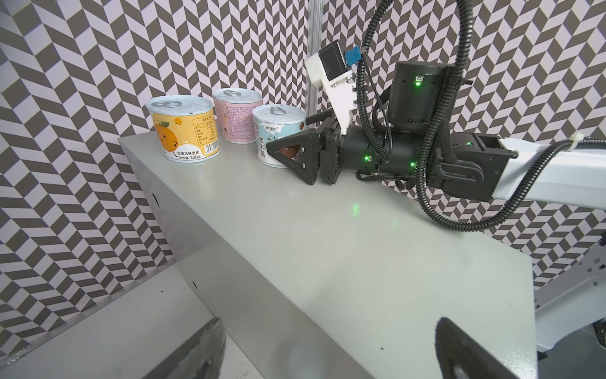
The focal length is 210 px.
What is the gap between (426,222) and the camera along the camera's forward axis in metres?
0.255

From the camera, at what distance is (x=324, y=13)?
66.1 cm

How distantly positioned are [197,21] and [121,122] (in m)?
0.248

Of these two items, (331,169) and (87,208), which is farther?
(87,208)

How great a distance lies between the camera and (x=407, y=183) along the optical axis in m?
0.278

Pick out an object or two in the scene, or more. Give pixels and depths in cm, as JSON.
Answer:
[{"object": "white bracket", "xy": [339, 88], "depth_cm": 25.7}, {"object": "blue plug", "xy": [353, 56], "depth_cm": 23.8}]

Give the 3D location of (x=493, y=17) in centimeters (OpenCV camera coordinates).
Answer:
(38.1, -40.4, 48.0)

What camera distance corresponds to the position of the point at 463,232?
0.249 m

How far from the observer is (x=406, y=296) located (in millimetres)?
176

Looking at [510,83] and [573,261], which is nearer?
[510,83]

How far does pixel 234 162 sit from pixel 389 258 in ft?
0.813

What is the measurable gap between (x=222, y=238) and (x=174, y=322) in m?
0.403

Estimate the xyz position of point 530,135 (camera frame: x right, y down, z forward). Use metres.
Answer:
(0.511, -0.169, 0.527)

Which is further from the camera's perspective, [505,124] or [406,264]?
[505,124]

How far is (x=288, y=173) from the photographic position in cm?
30.4

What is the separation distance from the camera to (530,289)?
7.86 inches

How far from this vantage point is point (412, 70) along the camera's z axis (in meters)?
0.218

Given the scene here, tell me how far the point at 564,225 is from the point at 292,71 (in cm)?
90.0
